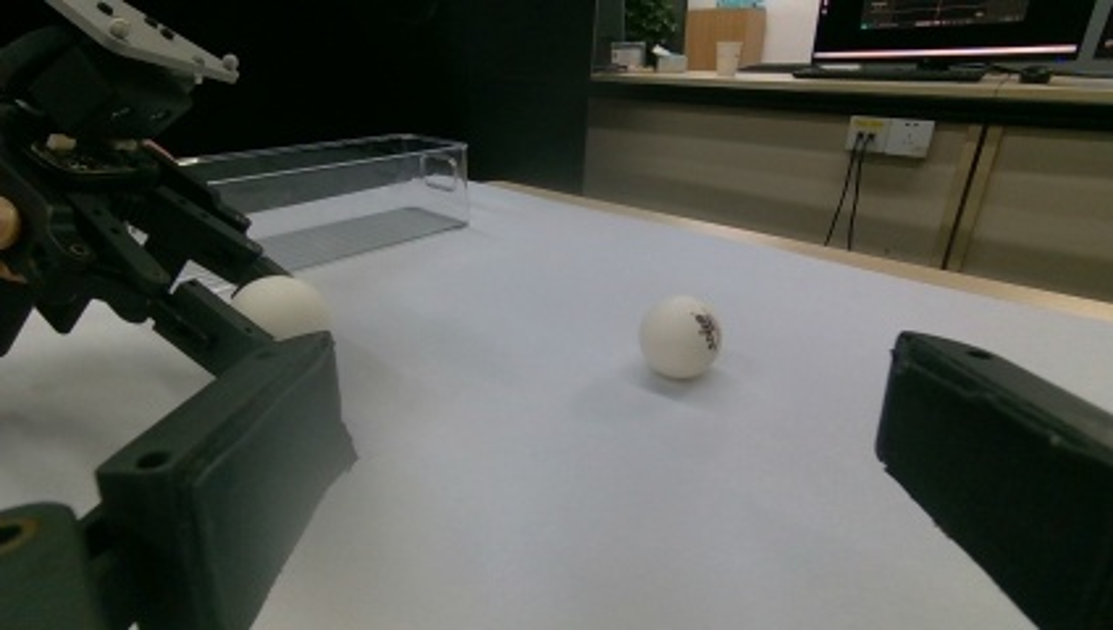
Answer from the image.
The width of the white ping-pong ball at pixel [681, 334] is 36 millimeters.
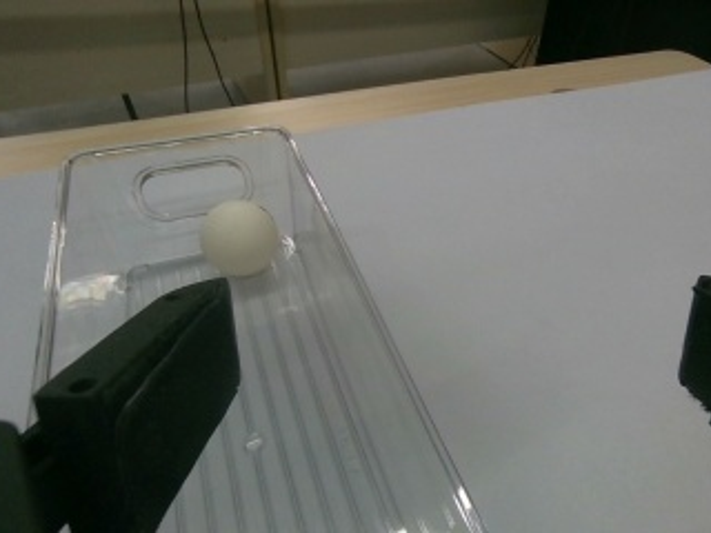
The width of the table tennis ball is 37 millimeters.
